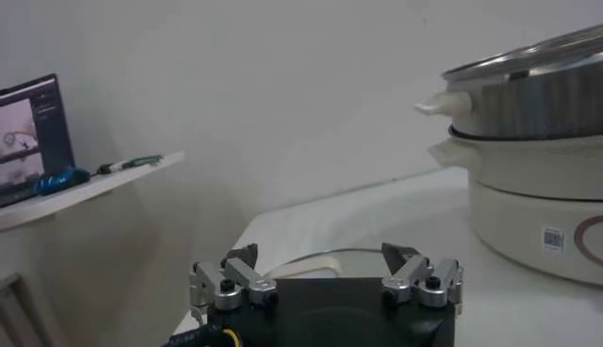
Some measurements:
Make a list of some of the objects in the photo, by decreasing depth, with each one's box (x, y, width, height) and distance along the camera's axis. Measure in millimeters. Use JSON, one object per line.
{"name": "black laptop", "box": [0, 74, 74, 133], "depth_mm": 700}
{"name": "blue computer mouse", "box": [34, 167, 56, 28], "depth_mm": 495}
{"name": "white electric steamer pot", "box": [416, 25, 187, 260], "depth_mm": 273}

